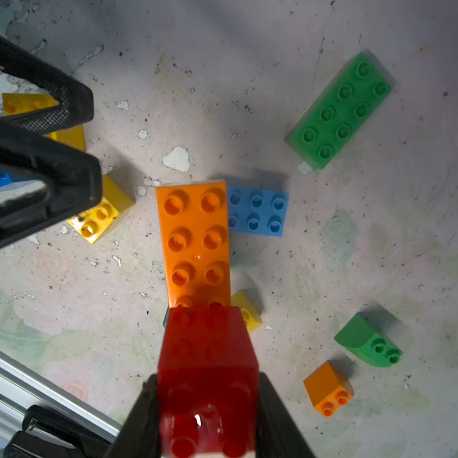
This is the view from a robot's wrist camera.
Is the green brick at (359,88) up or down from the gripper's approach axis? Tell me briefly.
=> Shift up.
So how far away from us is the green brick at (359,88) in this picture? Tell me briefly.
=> Around 7 inches.
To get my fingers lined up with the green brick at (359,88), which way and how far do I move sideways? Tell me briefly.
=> Estimate: 4 inches to the right.
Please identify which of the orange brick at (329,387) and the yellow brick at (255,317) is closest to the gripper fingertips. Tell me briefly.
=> The answer is the yellow brick.
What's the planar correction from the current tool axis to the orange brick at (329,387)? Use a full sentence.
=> Move the gripper 4 inches to the right and 5 inches down.
